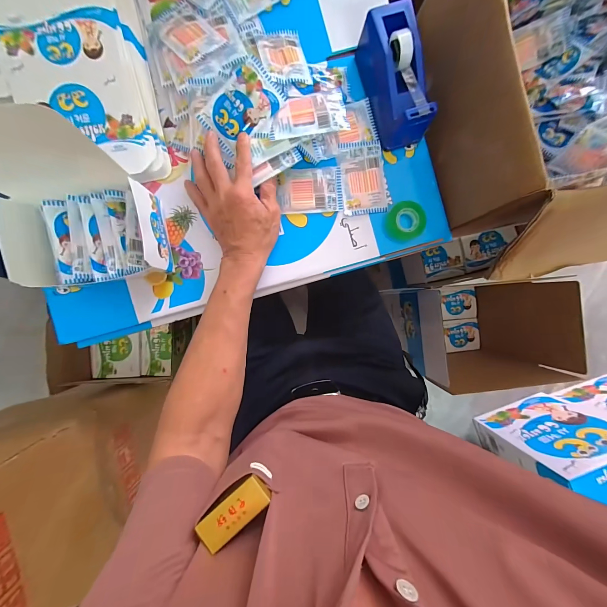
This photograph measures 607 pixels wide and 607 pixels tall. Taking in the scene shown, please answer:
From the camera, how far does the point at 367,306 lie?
517 millimetres

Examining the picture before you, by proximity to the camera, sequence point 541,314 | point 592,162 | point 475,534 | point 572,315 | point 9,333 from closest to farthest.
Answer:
point 475,534 < point 592,162 < point 572,315 < point 541,314 < point 9,333

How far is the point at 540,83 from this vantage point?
1.435 feet

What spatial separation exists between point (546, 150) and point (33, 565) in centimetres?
93.0

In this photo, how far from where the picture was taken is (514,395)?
43.72 inches

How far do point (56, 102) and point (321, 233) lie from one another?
37.2cm

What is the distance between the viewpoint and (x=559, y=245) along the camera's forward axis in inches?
15.06

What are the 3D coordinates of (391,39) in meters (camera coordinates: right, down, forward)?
(0.111, -0.331, 0.347)

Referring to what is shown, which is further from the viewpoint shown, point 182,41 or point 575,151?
point 575,151

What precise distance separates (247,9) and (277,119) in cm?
19.5

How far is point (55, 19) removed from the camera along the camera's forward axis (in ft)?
1.099

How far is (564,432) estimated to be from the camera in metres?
0.865

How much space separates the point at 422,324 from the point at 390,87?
1.563 feet

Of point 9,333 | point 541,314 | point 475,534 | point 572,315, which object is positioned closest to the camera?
point 475,534

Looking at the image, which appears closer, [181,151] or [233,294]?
[233,294]

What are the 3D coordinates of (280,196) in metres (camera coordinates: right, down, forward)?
(-0.034, -0.156, 0.404)

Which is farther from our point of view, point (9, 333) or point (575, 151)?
point (9, 333)

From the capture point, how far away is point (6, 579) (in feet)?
0.968

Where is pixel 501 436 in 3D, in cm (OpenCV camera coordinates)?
(66.8, 44.9, 93.1)

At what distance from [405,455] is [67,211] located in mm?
468

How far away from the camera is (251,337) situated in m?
0.463

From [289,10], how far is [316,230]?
32.2cm

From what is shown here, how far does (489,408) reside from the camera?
1086mm
